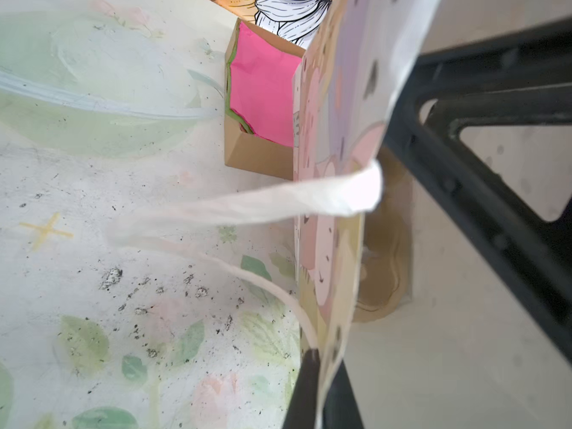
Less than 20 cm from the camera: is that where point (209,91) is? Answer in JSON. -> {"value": false}
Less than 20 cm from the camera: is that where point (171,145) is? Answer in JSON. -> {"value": false}
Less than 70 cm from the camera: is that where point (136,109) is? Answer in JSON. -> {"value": true}
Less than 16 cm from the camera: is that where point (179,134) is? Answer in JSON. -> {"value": false}
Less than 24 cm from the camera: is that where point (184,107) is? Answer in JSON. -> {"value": false}
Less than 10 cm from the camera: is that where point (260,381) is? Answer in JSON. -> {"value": false}
